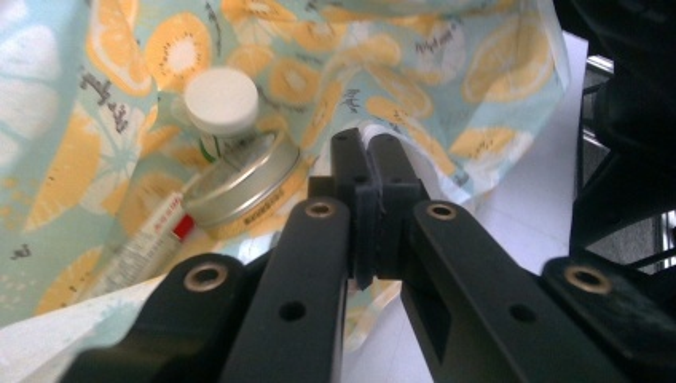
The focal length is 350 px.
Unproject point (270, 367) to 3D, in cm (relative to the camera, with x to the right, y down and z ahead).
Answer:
(-0.8, 2.1, 4.2)

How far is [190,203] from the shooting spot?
200mm

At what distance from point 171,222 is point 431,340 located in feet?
0.610

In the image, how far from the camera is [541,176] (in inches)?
11.78

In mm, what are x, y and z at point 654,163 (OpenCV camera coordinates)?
(306, -27, 332)

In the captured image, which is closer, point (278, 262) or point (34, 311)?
point (278, 262)

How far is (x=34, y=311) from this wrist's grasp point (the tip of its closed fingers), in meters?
0.201

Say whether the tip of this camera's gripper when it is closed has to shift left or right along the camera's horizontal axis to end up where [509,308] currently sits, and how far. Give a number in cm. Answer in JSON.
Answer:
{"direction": "right", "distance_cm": 2.1}

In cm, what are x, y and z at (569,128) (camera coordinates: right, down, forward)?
(22.1, -6.0, 32.8)

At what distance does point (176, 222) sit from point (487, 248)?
0.642 ft

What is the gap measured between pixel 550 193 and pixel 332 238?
0.948ft

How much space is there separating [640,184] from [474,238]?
1.304 ft

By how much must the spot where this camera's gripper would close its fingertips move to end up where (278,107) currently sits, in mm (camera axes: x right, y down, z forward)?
(-51, -60, 158)

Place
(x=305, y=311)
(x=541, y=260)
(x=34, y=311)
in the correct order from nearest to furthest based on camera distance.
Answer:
(x=305, y=311), (x=34, y=311), (x=541, y=260)

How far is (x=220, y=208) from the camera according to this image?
0.197 meters

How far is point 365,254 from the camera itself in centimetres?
8.6

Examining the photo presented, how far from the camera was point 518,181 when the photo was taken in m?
0.293

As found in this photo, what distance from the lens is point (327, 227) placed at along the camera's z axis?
2.87 inches

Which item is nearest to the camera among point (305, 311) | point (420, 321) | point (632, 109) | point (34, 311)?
point (305, 311)

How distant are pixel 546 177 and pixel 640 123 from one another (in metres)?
0.117

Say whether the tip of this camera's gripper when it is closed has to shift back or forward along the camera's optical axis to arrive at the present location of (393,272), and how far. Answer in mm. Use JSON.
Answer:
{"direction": "back", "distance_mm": 19}

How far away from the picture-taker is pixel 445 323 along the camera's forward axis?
71 mm

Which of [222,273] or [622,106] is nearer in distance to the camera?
[222,273]

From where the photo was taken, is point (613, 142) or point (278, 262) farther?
point (613, 142)

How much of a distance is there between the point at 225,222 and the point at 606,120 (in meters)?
0.362

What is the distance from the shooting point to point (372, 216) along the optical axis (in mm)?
84

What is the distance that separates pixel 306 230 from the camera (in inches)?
2.83
